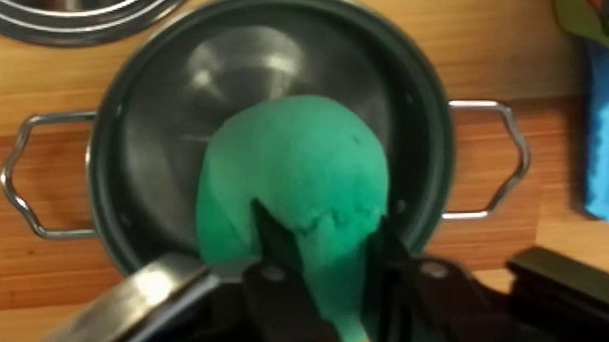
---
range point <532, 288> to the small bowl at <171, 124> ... 0.106 m
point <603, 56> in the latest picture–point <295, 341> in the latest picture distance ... 0.156 m
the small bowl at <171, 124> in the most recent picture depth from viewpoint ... 0.191 m
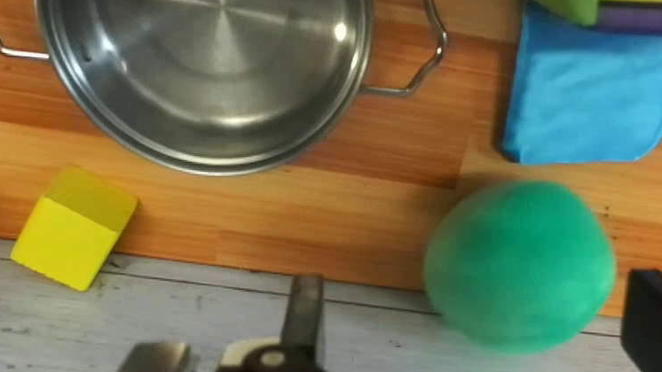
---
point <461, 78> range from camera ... 0.244 m
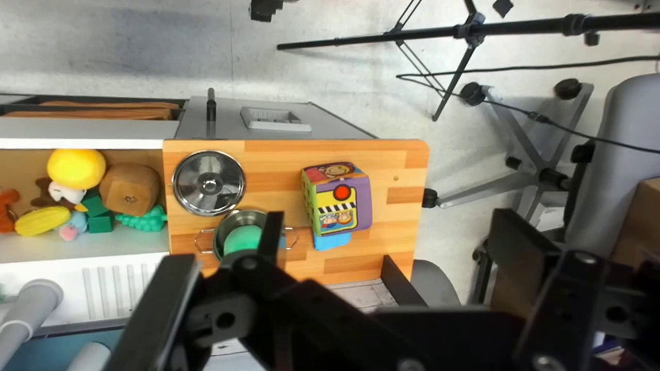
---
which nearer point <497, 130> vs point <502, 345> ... Point <502, 345>
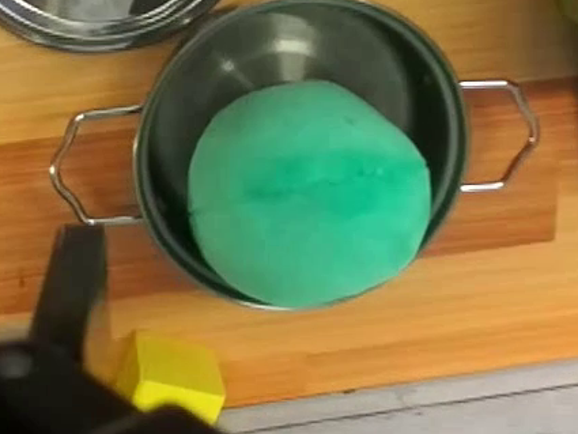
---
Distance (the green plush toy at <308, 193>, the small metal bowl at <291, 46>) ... 0.061 m
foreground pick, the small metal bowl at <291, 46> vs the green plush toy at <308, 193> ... The green plush toy
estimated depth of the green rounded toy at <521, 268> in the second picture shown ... 0.214 m
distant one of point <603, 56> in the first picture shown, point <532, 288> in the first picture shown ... Point <603, 56> in the first picture shown
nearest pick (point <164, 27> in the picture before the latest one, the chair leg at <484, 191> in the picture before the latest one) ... Point <164, 27> in the picture before the latest one
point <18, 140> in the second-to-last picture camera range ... 0.455 m
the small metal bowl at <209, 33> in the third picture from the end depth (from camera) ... 0.231 m
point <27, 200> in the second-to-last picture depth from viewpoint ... 0.548 m
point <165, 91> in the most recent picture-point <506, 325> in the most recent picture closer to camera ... Point <165, 91> in the most recent picture
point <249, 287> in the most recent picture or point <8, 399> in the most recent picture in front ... Point <8, 399> in the most recent picture
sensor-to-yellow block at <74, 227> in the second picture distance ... 0.239 m
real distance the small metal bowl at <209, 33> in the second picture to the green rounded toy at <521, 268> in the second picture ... 0.133 m
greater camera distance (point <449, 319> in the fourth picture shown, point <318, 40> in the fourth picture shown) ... Point <449, 319> in the fourth picture shown
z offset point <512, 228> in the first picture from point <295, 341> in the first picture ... 0.143 m
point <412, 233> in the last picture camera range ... 0.272 m
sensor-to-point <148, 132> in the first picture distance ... 0.189 m
